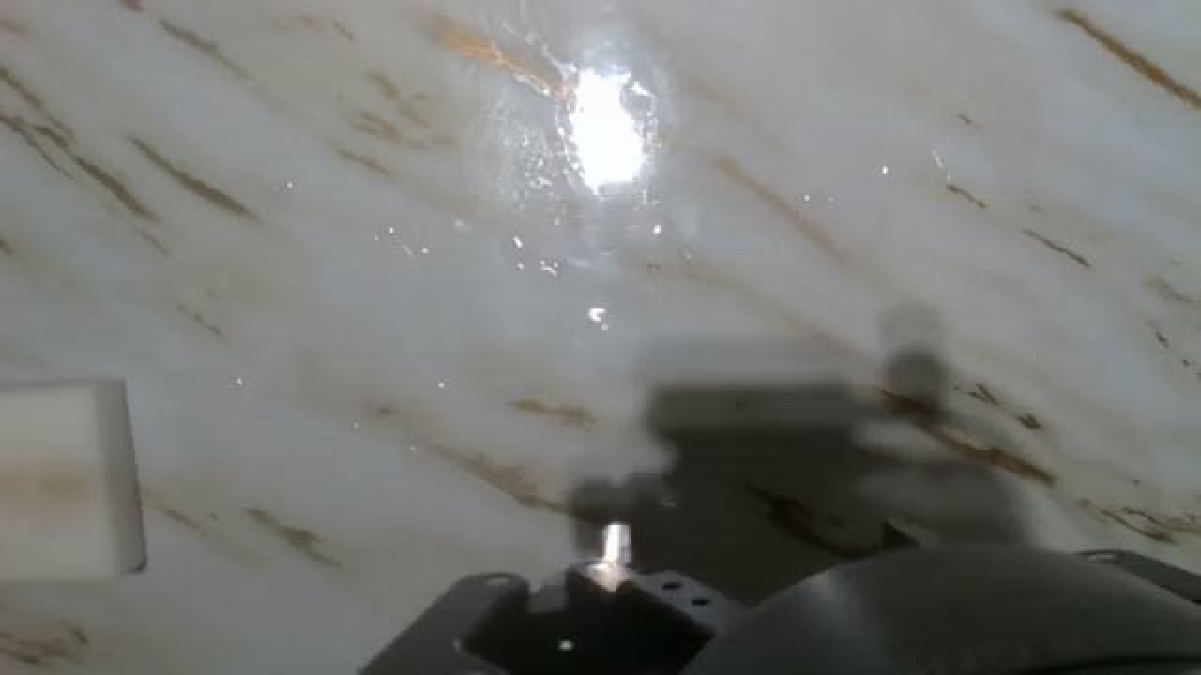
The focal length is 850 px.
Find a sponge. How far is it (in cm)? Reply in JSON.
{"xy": [72, 537], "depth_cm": 41.6}
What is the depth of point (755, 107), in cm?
41.6
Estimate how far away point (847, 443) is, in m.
0.435
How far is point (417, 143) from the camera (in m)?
0.420
